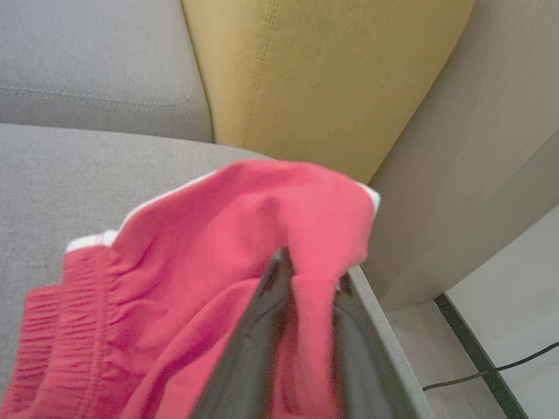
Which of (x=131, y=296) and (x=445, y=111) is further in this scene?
(x=445, y=111)

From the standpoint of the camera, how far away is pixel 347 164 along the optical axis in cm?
50.3

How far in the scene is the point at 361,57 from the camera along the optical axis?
1.217ft

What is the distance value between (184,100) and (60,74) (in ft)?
0.510

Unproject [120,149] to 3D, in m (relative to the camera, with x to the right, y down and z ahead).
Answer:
(-0.156, -0.058, 0.299)

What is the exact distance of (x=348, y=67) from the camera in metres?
0.376

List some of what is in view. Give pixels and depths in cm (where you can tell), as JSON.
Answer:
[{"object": "wood panel", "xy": [511, 145]}, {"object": "yellow cushion", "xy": [307, 76], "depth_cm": 37.4}]

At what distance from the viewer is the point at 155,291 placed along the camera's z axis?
0.436 feet

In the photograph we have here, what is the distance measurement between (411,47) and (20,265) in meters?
0.462

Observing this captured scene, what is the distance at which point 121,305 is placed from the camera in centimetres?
12.6

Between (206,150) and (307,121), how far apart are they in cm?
15.2

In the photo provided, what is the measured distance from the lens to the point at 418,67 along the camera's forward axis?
15.96 inches

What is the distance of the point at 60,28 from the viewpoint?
0.470 meters

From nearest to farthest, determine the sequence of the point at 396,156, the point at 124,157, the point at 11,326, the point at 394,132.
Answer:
1. the point at 11,326
2. the point at 124,157
3. the point at 394,132
4. the point at 396,156

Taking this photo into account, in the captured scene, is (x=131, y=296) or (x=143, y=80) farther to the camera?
(x=143, y=80)

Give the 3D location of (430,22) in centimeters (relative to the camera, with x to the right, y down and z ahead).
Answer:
(19.1, -23.8, 36.4)

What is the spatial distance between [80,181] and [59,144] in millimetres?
61

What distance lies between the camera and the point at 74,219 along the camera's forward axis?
0.214 meters
